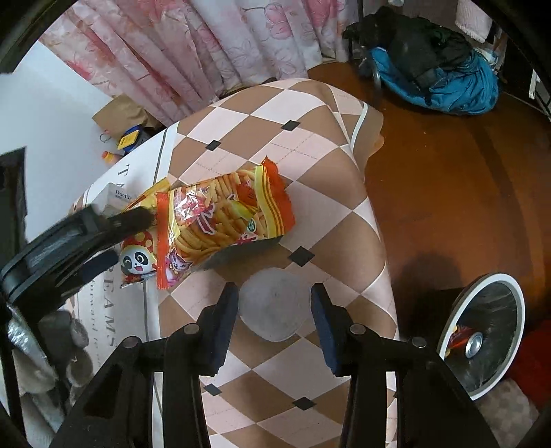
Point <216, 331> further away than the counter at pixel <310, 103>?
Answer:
no
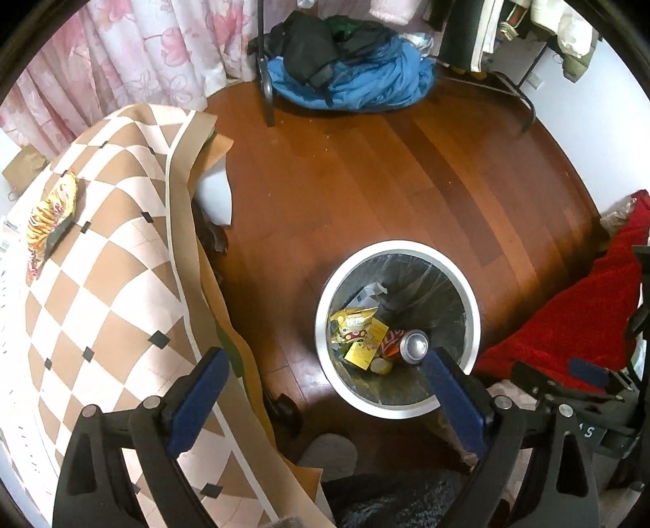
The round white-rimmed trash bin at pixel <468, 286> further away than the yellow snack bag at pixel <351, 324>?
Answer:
no
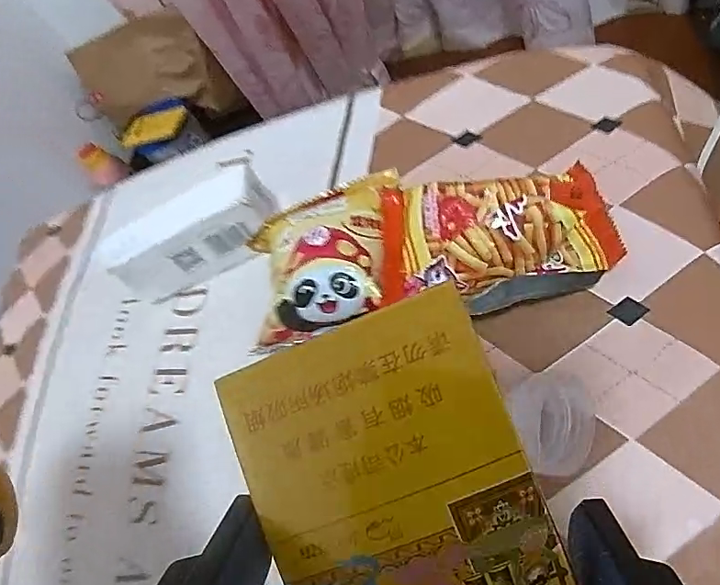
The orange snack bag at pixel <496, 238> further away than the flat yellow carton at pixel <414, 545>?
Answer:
yes
